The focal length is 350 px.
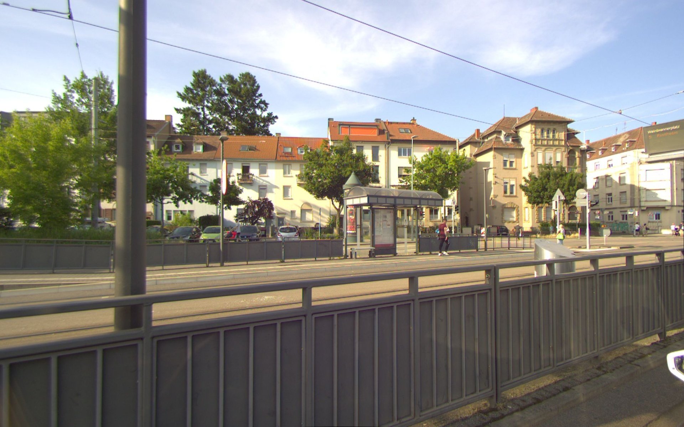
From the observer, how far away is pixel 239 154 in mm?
47082

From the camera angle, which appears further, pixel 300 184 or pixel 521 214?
pixel 521 214

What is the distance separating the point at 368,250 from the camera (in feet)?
52.3

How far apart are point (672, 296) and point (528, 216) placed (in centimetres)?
5107

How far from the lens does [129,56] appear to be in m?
1.36

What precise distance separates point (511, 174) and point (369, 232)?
141 feet

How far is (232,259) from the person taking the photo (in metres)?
13.0

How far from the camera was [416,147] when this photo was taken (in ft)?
165

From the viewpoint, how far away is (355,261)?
1253cm

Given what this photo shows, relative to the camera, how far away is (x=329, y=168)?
3627cm

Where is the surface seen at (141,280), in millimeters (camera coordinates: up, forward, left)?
(-1608, 9036, 5238)

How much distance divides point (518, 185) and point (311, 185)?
2591cm

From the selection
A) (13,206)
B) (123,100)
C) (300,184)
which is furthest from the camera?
(300,184)

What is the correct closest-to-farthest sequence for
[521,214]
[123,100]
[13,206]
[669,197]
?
1. [123,100]
2. [13,206]
3. [521,214]
4. [669,197]

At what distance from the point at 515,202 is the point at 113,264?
5224 cm

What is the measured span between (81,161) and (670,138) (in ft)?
89.2

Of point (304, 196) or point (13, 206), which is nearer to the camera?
point (13, 206)

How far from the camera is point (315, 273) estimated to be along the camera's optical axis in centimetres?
1084

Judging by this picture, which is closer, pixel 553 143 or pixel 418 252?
pixel 418 252

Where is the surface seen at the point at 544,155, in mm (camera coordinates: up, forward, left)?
(8345, 50322, -28642)

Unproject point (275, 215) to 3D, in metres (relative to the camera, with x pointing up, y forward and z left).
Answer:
(0.09, 48.00, 9.51)

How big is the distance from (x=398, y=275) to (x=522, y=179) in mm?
48149

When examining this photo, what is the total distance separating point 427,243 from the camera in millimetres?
18017
